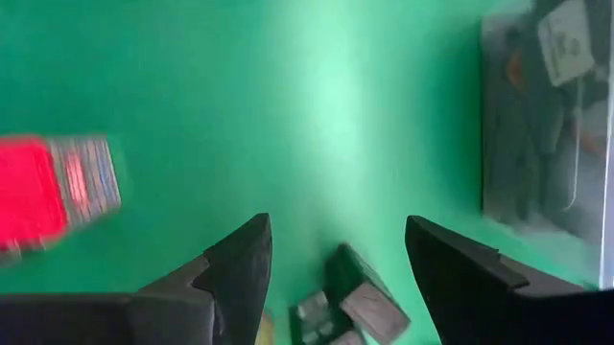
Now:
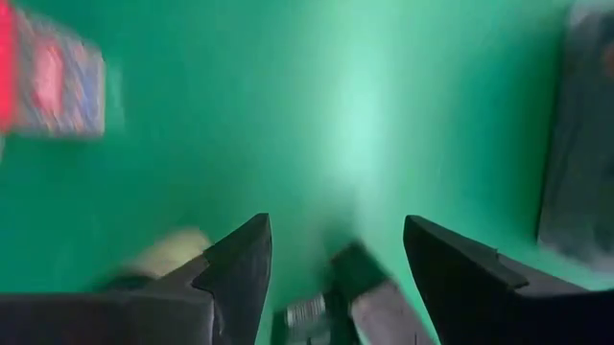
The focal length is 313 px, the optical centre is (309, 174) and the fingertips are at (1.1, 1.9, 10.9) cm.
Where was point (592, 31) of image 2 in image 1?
[499, 43]
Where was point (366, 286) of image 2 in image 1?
[357, 281]
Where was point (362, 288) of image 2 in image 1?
[354, 284]
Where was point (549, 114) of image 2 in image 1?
[478, 106]
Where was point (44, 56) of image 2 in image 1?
[73, 167]
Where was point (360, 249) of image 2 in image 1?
[348, 247]
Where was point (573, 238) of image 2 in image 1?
[505, 210]
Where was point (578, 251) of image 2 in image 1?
[508, 221]
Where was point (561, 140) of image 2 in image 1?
[489, 129]
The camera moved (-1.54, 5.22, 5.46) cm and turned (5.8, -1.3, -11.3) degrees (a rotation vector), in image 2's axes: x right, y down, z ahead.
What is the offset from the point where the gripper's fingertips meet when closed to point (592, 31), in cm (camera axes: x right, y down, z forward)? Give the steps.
In image 1: (499, 43)
Lens distortion: small
Without the rotation = (499, 43) rotated by (-5.8, 1.3, 11.3) degrees = (522, 116)
Disparity in y = 116 − 31 = 85 px
Pixels from centre = 116 − 174 = -58 px
Depth = (focal length × move down − pixels from centre × move ahead) ÷ disparity = (313 × 5.22 − (-58) × 5.46) ÷ 85 = (1633.86 − (-316.68)) ÷ 85 = 1950.54 ÷ 85 = 22.9 cm
Right of the camera ≈ 20.9 cm
Down from the camera ≈ -10.6 cm
Offset = (right, down, depth) − fingertips = (20.9, -10.6, 22.9) − (1.1, 1.9, 10.9) = (19.8, -12.5, 12.0) cm
Between the fingers? no
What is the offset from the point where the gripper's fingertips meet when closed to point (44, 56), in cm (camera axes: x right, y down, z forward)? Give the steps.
In image 1: (73, 167)
Lens distortion: small
Without the rotation = (73, 167) rotated by (-5.8, 1.3, 11.3) degrees = (88, 154)
Disparity in y = 154 − 56 = 98 px
Pixels from centre = 154 − 174 = -20 px
Depth = (focal length × move down − pixels from centre × move ahead) ÷ disparity = (313 × 5.22 − (-20) × 5.46) ÷ 98 = (1633.86 − (-109.2)) ÷ 98 = 1743.06 ÷ 98 = 17.8 cm
Right of the camera ≈ -15.3 cm
Down from the camera ≈ -6.9 cm
Offset = (right, down, depth) − fingertips = (-15.3, -6.9, 17.8) − (1.1, 1.9, 10.9) = (-16.4, -8.8, 6.9) cm
Between the fingers? no
